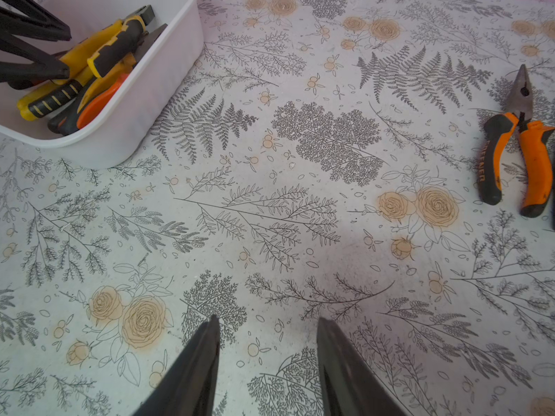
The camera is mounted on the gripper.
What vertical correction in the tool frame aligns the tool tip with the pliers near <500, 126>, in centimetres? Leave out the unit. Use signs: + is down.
-5
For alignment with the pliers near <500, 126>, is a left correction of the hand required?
No.
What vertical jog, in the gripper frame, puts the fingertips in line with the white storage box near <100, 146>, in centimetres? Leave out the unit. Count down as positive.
-4
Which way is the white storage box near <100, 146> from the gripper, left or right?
left
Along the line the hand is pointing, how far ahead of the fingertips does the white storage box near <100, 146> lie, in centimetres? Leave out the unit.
15
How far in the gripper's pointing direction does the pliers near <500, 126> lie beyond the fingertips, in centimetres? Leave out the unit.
18
